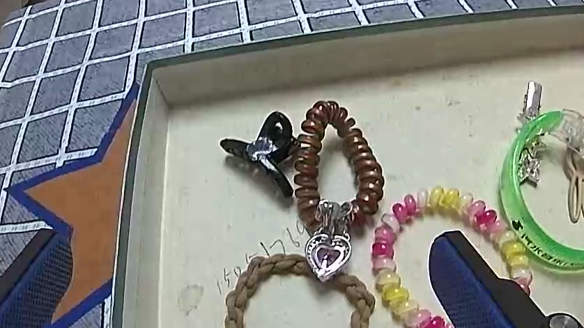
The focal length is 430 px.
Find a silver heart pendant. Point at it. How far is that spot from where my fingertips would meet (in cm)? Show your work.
Where the fingertips would meet: at (249, 221), depth ~ 13.1 cm
Silver heart pendant: at (324, 250), depth ~ 16.3 cm
Forward = object depth - fingertip depth = 16.3 - 13.1 = 3.2 cm
Right of the fingertips ~ 2.9 cm
Down from the fingertips ~ 2.1 cm
Distance = sqrt(forward**2 + right**2 + down**2) = sqrt(3.2**2 + 2.9**2 + 2.1**2) = 4.8 cm
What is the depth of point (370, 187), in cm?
17.3
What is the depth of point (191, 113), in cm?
23.8
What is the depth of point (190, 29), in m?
0.30
